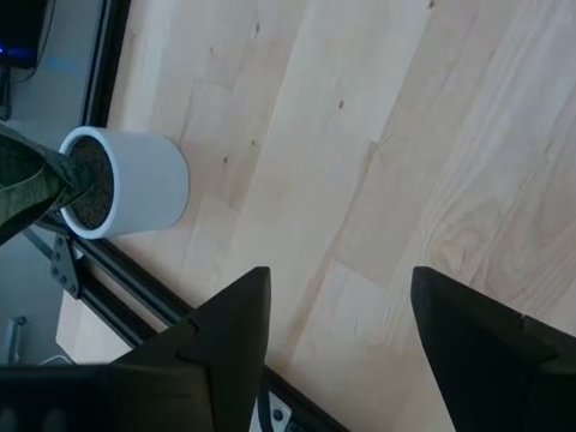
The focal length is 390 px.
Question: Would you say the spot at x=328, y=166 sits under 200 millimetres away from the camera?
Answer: no

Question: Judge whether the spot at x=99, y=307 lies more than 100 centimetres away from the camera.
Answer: no

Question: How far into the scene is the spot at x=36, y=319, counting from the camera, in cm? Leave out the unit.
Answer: 252.0

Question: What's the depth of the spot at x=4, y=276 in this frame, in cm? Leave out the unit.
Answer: 272.2

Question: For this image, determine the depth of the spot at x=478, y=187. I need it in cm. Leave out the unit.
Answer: 23.6

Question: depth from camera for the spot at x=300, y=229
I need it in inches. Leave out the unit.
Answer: 12.3

